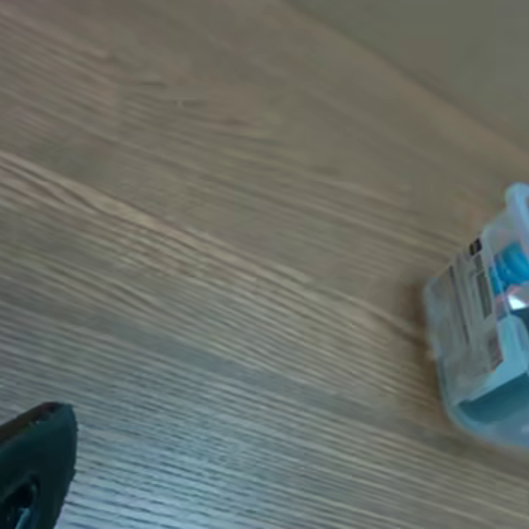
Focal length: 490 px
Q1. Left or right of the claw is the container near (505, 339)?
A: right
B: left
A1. A

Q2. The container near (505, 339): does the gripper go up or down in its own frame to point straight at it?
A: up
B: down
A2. B

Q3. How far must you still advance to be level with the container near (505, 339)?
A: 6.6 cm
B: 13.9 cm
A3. B

